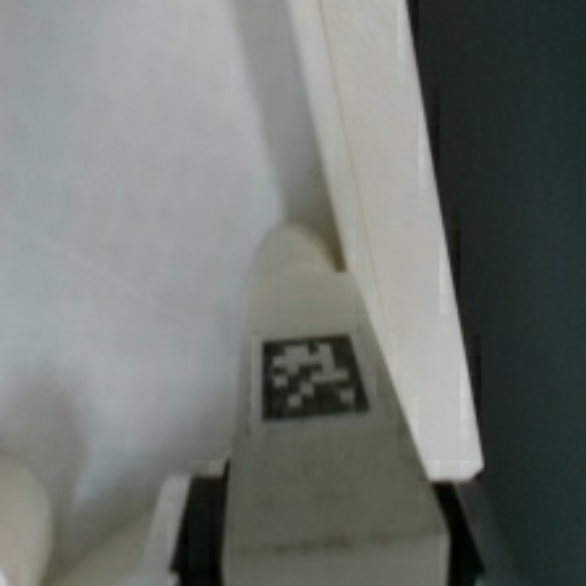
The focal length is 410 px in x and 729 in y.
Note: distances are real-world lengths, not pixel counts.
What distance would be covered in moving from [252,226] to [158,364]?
0.044m

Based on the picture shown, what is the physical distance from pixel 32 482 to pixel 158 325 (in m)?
0.058

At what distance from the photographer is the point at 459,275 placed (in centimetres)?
15.2

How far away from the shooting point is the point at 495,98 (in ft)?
0.464

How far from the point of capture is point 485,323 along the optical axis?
0.156 meters

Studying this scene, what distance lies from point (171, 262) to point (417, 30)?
93 mm

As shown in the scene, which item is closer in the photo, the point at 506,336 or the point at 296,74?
the point at 296,74

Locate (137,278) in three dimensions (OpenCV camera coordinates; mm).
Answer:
(-55, -2, 141)

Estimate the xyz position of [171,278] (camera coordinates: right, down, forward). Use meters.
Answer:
(-0.043, -0.002, 0.142)

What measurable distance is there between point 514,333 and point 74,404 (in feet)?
0.534

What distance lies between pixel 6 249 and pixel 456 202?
0.502 ft

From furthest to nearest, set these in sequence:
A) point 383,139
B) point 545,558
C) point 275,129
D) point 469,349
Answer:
1. point 545,558
2. point 469,349
3. point 275,129
4. point 383,139

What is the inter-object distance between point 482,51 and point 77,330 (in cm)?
14.8

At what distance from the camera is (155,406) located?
15.0cm

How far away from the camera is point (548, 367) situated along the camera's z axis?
16.2 centimetres

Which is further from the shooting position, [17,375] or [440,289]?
[17,375]

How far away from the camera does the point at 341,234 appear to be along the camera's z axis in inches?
4.66

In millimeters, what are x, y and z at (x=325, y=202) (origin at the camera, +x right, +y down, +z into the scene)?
(10, -17, 141)

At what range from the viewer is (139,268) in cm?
14.1

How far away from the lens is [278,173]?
13.9cm

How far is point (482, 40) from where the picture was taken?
0.138m

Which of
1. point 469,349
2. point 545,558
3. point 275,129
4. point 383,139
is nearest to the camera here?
point 383,139

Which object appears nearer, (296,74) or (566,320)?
(296,74)
